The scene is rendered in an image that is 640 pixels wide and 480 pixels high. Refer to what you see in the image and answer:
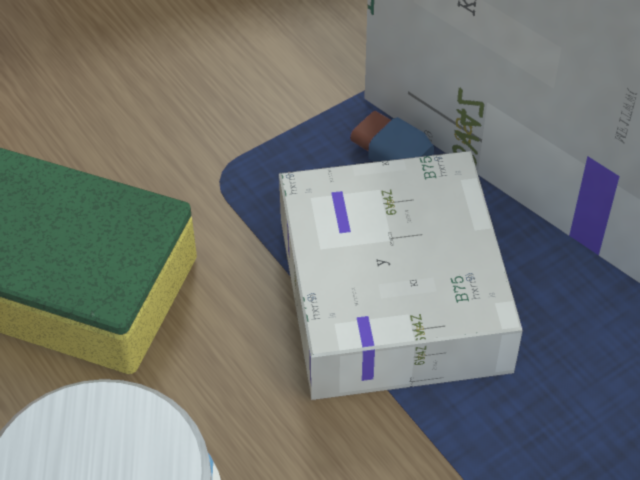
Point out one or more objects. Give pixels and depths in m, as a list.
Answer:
- plug (390,139): 0.516 m

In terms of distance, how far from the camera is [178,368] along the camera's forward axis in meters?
0.469

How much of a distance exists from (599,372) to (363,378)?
82 millimetres

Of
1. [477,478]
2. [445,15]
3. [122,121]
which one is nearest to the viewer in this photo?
[477,478]

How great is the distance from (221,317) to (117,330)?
0.160ft

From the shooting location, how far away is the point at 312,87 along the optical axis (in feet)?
1.802

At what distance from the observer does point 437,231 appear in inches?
18.46

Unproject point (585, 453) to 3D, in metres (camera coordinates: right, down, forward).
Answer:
(0.087, 0.070, 0.448)

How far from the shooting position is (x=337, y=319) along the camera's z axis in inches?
17.60

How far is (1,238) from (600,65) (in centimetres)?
20.7

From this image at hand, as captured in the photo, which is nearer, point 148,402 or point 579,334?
point 148,402

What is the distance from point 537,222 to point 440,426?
0.311 feet

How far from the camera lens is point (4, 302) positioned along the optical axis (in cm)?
45.8

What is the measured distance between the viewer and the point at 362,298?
45.2 cm

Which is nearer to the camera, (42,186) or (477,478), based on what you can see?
(477,478)

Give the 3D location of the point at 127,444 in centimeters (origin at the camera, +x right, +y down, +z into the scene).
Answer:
(-4.7, 5.0, 33.6)

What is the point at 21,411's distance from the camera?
343 mm

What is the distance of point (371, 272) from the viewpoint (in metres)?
0.458
